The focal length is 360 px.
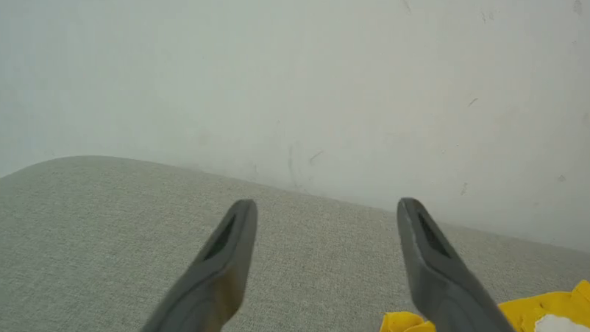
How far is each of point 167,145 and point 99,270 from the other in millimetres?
343

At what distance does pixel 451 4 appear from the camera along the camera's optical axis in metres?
0.415

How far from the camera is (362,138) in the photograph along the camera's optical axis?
519 millimetres

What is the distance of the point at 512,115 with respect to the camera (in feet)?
1.478

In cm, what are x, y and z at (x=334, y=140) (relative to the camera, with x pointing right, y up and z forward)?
(5.7, 3.7, 53.2)

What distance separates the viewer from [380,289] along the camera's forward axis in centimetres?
28.3

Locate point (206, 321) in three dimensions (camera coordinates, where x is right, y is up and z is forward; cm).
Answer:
(-1.7, -3.0, 7.3)

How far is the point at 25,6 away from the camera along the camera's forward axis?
56.2 cm

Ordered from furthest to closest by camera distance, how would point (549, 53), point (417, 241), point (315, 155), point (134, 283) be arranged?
point (315, 155)
point (549, 53)
point (134, 283)
point (417, 241)

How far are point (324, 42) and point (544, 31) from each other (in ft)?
0.894

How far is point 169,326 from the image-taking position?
0.068 metres

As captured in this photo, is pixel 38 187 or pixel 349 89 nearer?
pixel 38 187

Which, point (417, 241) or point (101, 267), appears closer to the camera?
point (417, 241)

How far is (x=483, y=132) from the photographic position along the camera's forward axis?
470 millimetres

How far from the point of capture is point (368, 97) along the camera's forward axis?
491 mm

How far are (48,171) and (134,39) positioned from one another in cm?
21.4

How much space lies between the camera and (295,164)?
0.565m

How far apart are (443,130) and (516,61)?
12.6cm

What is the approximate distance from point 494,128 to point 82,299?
0.478 meters

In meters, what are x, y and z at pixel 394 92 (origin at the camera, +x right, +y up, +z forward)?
(0.133, 0.099, 0.478)

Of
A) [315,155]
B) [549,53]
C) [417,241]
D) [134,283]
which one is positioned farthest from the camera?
[315,155]

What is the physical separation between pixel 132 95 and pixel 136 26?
0.104 m

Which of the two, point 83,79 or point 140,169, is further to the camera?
point 83,79
